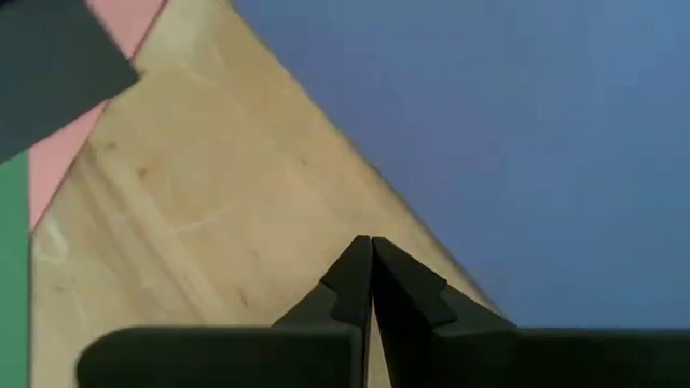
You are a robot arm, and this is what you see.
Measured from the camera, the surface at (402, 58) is 5in away.
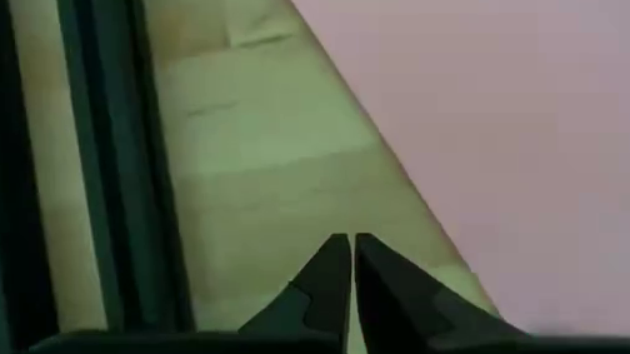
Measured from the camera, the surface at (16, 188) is 6in away.
